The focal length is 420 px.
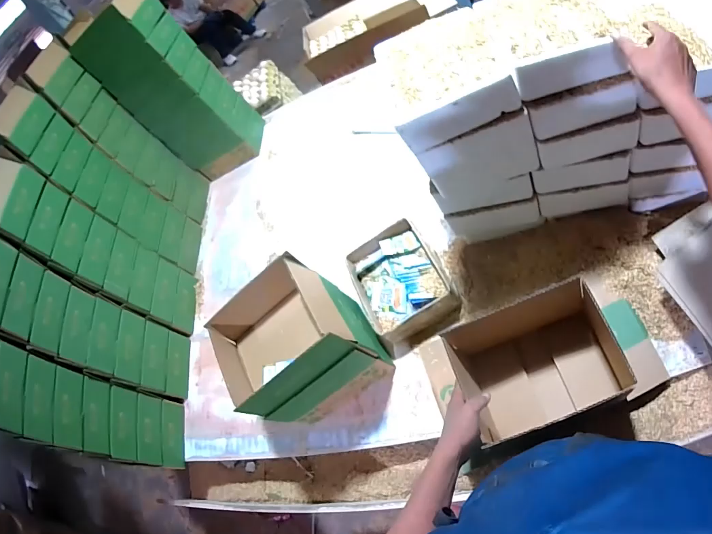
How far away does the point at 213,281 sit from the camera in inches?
50.57

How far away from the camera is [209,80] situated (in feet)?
4.102

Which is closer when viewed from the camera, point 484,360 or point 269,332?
point 484,360

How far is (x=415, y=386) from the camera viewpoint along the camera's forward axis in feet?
2.715

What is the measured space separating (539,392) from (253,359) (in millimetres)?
567

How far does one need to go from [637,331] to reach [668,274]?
0.437 feet

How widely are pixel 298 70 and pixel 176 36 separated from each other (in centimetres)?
182.7

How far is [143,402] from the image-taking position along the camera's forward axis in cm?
101.2

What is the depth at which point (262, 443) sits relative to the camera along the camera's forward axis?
0.948 metres

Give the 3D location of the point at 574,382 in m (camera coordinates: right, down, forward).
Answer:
(0.380, 0.209, 0.647)

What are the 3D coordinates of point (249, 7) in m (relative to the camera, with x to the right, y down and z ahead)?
(-1.386, -2.841, 3.956)

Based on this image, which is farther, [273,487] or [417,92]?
[273,487]

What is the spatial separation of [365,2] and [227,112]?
102.0 centimetres

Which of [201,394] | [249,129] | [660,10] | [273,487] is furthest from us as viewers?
[249,129]

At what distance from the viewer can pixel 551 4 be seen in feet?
1.702

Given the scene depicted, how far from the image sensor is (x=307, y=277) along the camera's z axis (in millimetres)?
772

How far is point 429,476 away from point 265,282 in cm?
46.5

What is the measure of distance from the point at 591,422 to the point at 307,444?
0.600m

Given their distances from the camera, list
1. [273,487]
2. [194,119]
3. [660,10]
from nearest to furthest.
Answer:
[660,10], [273,487], [194,119]

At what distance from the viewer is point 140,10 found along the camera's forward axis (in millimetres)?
938

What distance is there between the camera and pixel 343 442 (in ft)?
2.770

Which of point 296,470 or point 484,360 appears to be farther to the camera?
point 296,470

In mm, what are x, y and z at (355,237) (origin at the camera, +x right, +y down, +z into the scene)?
(-1, -71, 1023)
